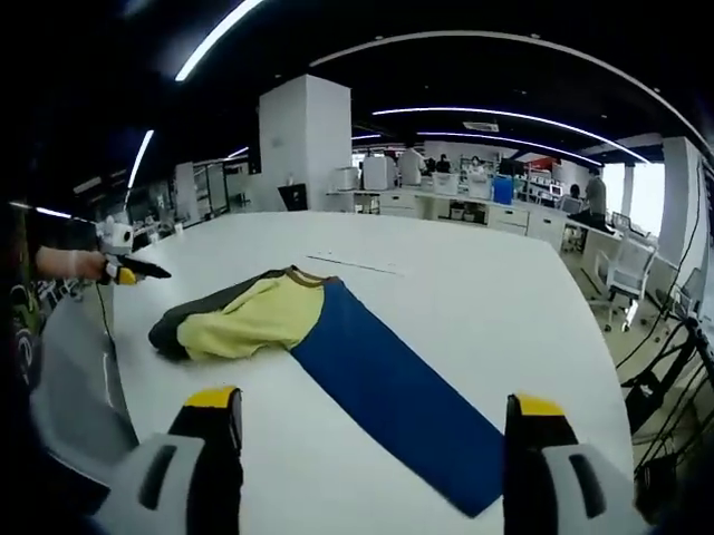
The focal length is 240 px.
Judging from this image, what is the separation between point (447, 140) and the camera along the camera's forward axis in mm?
5634

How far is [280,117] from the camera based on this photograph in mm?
2569

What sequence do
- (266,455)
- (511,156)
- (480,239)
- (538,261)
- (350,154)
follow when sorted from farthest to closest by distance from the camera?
(511,156) → (350,154) → (480,239) → (538,261) → (266,455)

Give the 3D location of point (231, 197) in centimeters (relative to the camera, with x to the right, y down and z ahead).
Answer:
(-351.9, -220.4, 495.0)

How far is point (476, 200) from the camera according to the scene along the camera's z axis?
2.07m

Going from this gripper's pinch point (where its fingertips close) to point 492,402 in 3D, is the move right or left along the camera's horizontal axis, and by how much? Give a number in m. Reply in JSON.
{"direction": "right", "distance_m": 0.129}

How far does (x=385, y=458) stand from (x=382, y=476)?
2.0 cm

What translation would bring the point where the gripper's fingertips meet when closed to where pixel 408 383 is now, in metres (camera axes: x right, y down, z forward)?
(0.035, 0.062, 0.129)

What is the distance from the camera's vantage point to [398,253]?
2.146ft

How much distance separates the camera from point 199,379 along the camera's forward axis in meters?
0.25

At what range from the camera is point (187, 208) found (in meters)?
4.20

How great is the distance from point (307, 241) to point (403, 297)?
0.49 metres

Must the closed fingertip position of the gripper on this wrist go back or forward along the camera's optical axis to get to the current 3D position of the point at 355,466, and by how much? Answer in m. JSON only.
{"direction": "forward", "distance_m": 0.040}

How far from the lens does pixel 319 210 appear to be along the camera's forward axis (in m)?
3.08

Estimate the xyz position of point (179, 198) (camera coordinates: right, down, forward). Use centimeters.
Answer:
(-449.6, -201.6, 391.1)

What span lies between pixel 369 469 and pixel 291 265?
48.9 centimetres

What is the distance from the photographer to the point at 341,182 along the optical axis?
107.89 inches

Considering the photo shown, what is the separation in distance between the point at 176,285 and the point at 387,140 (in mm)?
6579

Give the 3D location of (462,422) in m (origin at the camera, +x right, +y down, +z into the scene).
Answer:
(0.096, 0.145, 0.201)

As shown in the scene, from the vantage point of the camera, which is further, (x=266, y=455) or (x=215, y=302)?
(x=215, y=302)

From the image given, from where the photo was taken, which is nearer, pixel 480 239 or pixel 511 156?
pixel 480 239

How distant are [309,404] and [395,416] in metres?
0.10

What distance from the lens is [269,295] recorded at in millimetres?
441

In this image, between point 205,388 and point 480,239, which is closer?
point 205,388

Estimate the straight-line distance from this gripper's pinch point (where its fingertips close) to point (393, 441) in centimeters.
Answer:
11.7

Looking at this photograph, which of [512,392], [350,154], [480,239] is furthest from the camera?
[350,154]

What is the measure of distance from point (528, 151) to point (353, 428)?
7368mm
